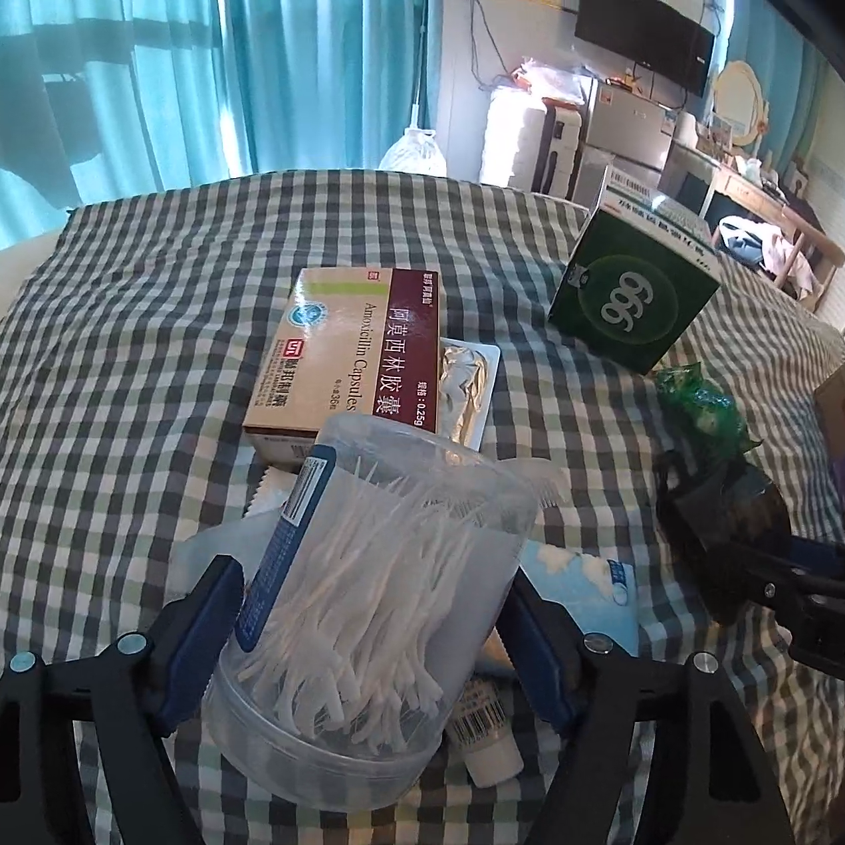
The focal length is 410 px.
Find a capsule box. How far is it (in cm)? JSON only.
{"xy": [353, 360], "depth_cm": 16.4}
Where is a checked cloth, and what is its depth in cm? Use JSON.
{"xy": [100, 373], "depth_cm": 20.4}
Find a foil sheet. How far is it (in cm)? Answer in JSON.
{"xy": [466, 386], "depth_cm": 19.9}
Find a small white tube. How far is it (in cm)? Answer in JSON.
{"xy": [486, 738], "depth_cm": 11.3}
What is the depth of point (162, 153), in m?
1.02
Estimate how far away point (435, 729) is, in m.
0.08
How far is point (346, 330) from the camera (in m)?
0.17
